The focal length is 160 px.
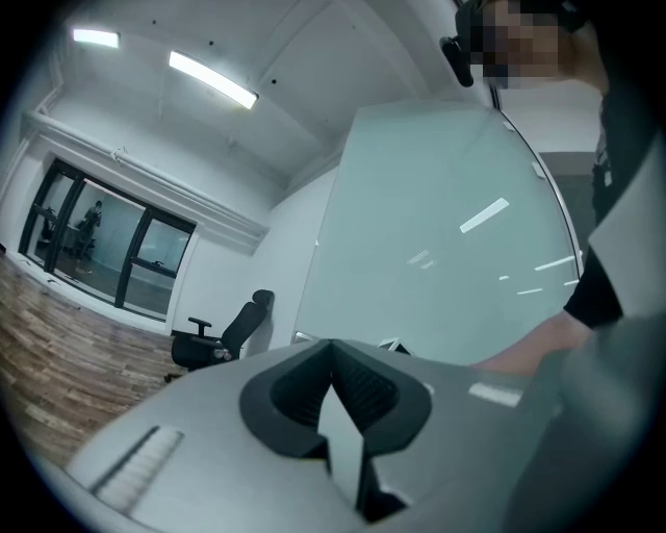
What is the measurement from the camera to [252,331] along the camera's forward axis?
126.0 cm

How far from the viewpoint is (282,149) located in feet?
7.401

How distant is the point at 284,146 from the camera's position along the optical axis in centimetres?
218.8

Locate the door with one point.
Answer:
[438,238]

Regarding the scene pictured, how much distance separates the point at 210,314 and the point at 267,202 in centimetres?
212.5

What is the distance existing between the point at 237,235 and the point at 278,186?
4.055 ft

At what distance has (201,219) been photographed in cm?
197.8

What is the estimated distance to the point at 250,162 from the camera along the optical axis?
7.838 feet

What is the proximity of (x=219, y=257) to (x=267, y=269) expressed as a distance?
108.9 cm

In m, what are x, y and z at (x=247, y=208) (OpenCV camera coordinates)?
(-1.422, -0.937, 2.360)

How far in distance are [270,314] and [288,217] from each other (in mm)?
1208

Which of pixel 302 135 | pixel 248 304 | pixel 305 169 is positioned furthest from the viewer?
pixel 305 169

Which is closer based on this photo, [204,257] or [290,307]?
[290,307]

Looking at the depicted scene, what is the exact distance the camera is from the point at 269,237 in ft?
7.255

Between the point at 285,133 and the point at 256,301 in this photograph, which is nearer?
the point at 256,301

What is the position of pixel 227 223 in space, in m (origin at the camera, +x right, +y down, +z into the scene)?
(-1.699, -0.672, 2.231)

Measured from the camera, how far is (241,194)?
2298 mm

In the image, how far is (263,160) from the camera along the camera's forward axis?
8.283ft
